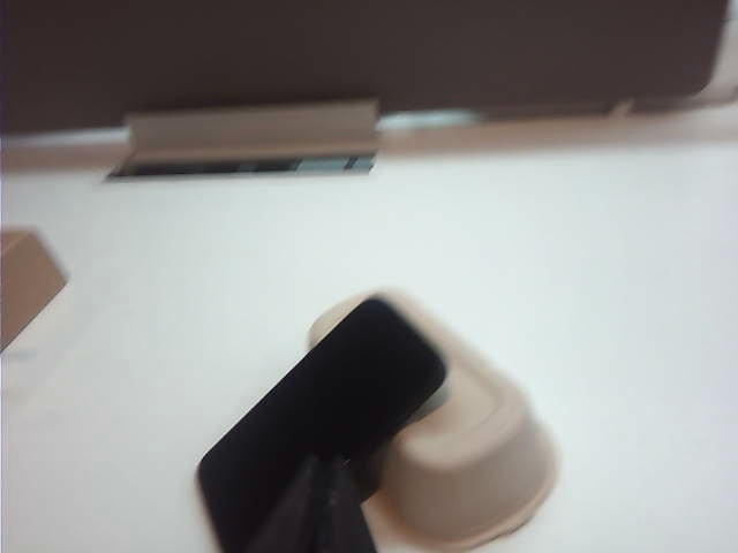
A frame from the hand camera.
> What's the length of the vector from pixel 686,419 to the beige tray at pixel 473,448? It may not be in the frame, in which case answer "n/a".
Going straight from pixel 686,419 to the beige tray at pixel 473,448 covers 15.1 centimetres.
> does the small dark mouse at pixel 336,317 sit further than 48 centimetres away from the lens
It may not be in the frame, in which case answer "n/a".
n/a
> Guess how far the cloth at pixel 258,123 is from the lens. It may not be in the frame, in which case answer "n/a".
n/a
